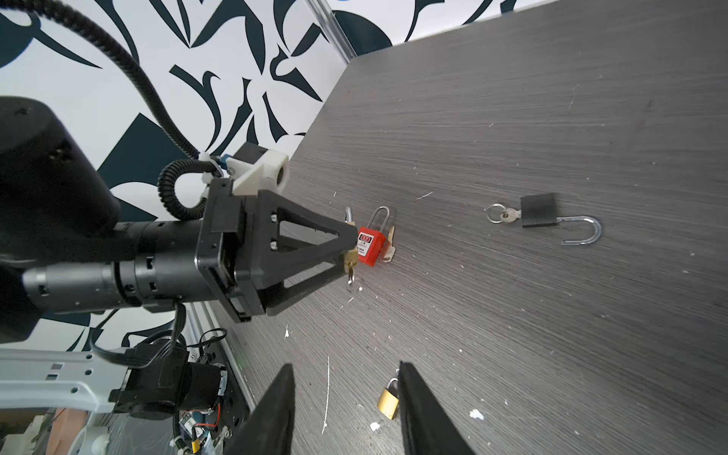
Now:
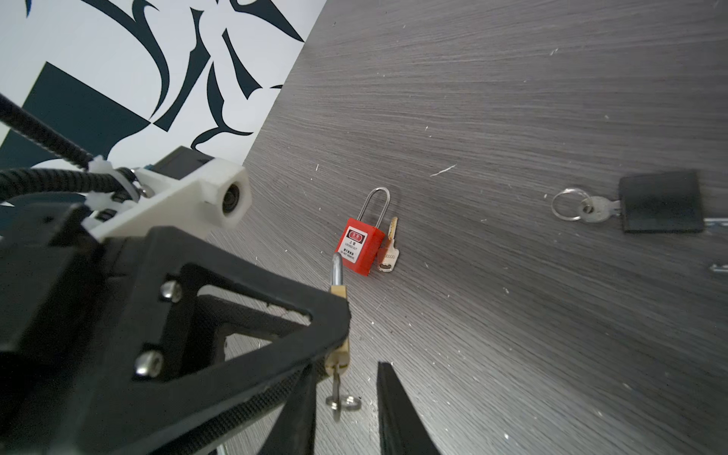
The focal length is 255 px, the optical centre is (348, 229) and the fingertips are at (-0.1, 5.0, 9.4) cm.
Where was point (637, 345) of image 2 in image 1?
[528, 287]
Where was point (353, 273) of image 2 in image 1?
[363, 265]
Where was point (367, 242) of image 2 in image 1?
[374, 242]
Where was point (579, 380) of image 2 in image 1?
[499, 310]
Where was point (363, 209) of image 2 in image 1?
[370, 222]
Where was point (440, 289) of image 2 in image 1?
[422, 269]
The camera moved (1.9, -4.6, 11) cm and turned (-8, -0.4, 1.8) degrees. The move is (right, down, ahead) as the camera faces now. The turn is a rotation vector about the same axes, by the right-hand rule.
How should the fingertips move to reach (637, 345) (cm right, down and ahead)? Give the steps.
Match in image 1: (528, 287)
Lens distortion: small
Corrected for the turn = (528, 287) rotated by (8, 0.4, -1.8) degrees = (528, 245)
Shift in x = 528 − 637 = -109 px
Pixels from centre = 528 − 348 = 180 px
Depth = (focal length × move right − pixels from centre × move ahead) ÷ shift = (255 × 1.9 − 180 × 11) ÷ (-109) = (484.5 − 1980) ÷ (-109) = -1495.5 ÷ (-109) = 13.7 cm
Right of the camera ≈ 15.6 cm
Down from the camera ≈ 5.8 cm
From the fingertips = (right, down, depth) − fingertips = (15.6, 5.8, 13.7) − (-0.1, 5.0, 9.4) = (15.7, 0.8, 4.3) cm
Between the fingers? no
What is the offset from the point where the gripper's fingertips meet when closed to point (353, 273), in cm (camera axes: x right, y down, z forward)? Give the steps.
Match in image 1: (363, 265)
Lens distortion: small
Corrected for the turn = (363, 265) rotated by (8, 0.4, -1.8) degrees = (365, 229)
Shift in y = 229 − 273 = -44 px
Pixels from centre = 229 − 229 = 0 px
Depth = (focal length × move down − pixels from centre × move ahead) ÷ shift = (255 × (-4.6) − 0 × 11) ÷ (-44) = (-1173 − 0) ÷ (-44) = -1173 ÷ (-44) = 26.7 cm
Right of the camera ≈ 0.6 cm
Down from the camera ≈ 4.3 cm
From the fingertips = (right, down, depth) − fingertips = (0.6, 4.3, 26.7) − (-0.1, 5.0, 9.4) = (0.7, -0.7, 17.3) cm
Between the fingers? no
